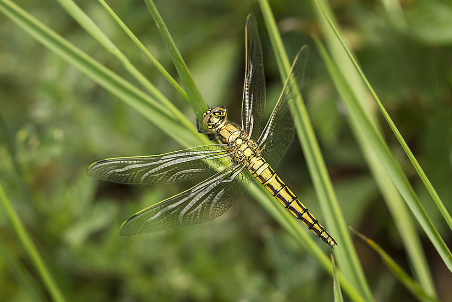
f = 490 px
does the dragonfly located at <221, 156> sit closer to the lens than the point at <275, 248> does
Yes.
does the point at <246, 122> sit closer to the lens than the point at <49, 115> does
Yes.
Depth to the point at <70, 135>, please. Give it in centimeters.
18.1cm.
